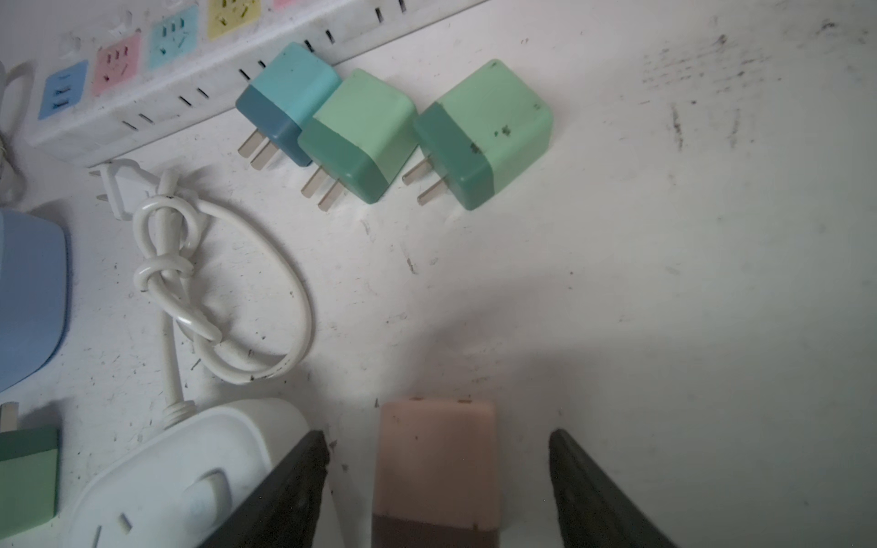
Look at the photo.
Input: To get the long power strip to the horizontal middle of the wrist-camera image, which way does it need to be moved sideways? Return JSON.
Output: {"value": "right"}
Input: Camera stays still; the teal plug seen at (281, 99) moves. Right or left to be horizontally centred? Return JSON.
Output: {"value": "right"}
